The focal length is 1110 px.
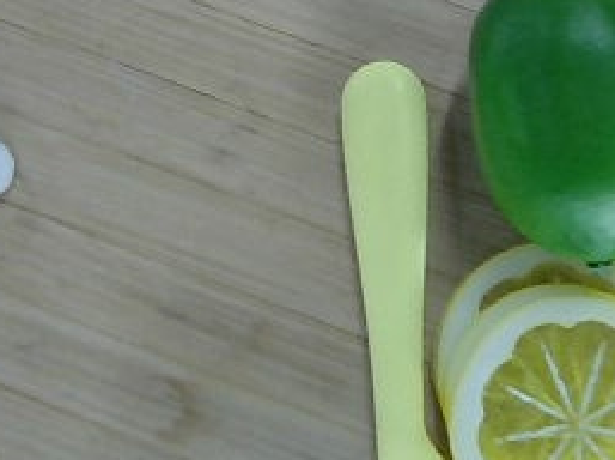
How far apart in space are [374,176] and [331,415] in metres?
0.063

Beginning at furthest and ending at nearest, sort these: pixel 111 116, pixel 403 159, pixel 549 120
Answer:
pixel 111 116 → pixel 403 159 → pixel 549 120

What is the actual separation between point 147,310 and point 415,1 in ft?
0.356

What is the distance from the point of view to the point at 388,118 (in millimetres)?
284

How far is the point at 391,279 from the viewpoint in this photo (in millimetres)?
284

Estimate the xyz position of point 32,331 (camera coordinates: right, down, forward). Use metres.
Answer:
(-0.072, 0.026, 0.314)

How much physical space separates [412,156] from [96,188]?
0.087 meters

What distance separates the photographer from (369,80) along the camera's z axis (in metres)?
0.286

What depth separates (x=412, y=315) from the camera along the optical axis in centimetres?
28.3

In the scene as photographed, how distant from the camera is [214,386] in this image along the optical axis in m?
0.303

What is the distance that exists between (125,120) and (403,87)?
3.04 inches

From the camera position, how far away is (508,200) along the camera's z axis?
0.250 metres

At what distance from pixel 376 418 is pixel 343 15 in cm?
10.5

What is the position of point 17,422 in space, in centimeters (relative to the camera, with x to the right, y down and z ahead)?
(-7.5, 5.0, 31.5)

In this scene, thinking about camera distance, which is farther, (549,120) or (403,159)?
(403,159)

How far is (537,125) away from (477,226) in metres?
0.055

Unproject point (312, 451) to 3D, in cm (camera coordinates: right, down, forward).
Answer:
(0.2, 5.7, 29.8)

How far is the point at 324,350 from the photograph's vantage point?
29.7 cm

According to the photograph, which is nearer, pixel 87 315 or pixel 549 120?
pixel 549 120

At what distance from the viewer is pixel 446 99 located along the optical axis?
289 millimetres

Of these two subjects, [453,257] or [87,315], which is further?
[87,315]

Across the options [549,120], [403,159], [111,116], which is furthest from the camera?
[111,116]

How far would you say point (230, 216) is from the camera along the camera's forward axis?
302 mm
